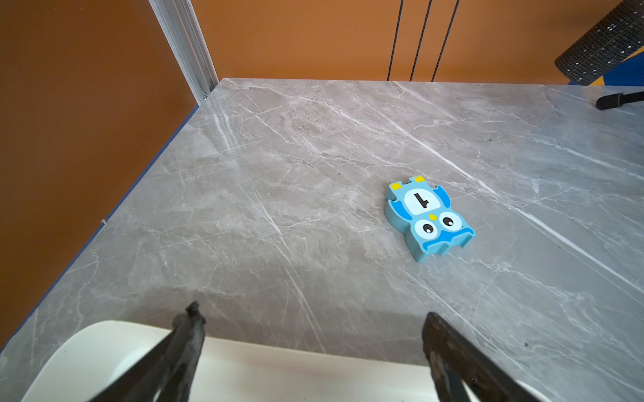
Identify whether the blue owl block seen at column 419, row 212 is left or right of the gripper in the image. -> Right
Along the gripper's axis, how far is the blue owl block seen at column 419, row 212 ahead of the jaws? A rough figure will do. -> 11 cm
